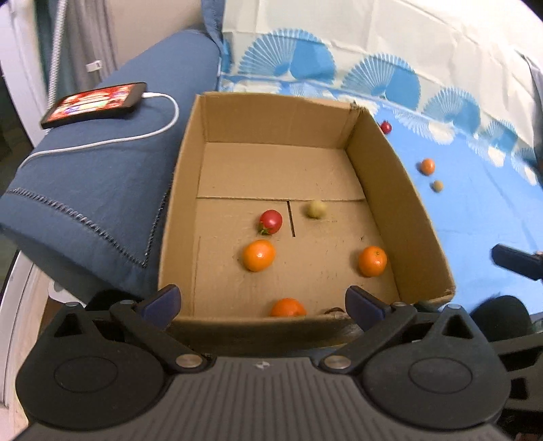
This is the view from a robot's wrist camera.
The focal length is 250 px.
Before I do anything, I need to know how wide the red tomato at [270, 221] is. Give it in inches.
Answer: 1.3 in.
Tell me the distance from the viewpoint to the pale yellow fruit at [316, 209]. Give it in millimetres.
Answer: 357 mm.
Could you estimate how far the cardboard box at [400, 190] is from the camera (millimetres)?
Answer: 302 mm.
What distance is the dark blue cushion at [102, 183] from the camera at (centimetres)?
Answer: 22.0 cm.
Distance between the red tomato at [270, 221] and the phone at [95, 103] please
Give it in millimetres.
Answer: 292 mm.
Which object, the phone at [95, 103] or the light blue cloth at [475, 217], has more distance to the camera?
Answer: The light blue cloth.
